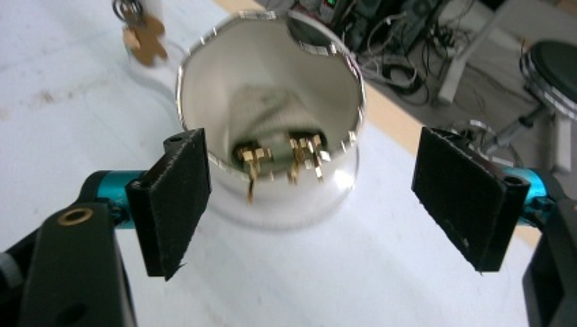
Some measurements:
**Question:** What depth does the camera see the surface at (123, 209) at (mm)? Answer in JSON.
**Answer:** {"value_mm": 75}

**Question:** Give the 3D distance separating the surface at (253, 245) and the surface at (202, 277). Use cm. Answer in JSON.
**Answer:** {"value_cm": 4.3}

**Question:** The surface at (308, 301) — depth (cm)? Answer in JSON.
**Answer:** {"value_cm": 21.7}

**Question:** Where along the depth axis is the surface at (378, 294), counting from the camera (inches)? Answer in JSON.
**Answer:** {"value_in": 9.1}

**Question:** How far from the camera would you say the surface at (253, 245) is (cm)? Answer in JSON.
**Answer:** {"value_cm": 23.0}

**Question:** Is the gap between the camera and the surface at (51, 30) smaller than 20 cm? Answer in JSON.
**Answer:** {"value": false}

